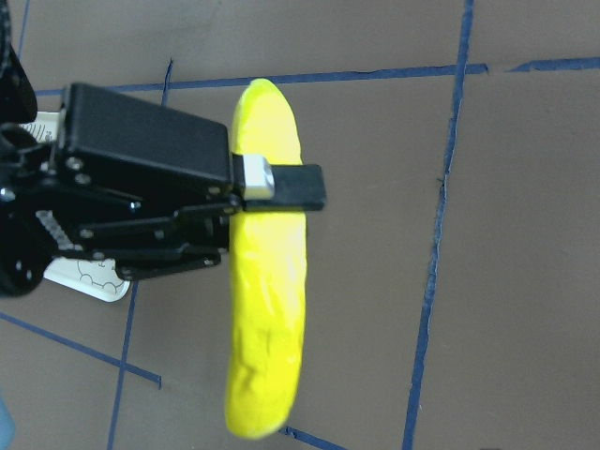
Between the surface at (487,285) and the surface at (220,375), the one that comes first in depth is the surface at (487,285).
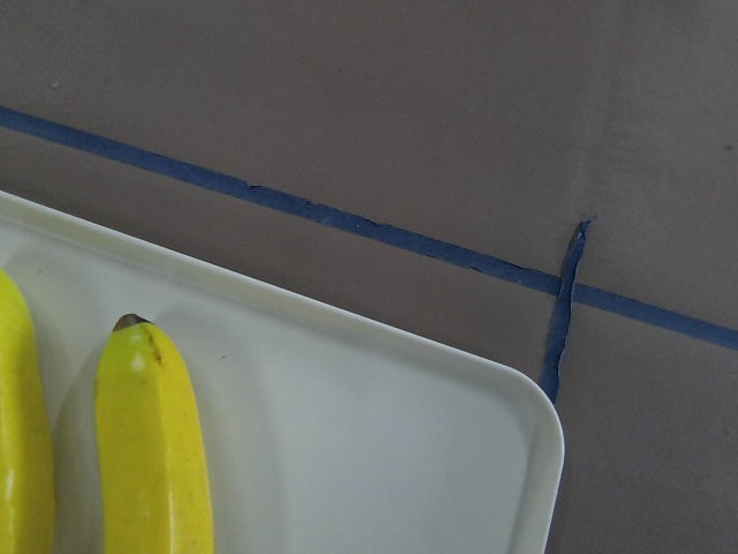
Between the surface at (261,360) and the surface at (117,417), the one that comes first in depth is the surface at (117,417).
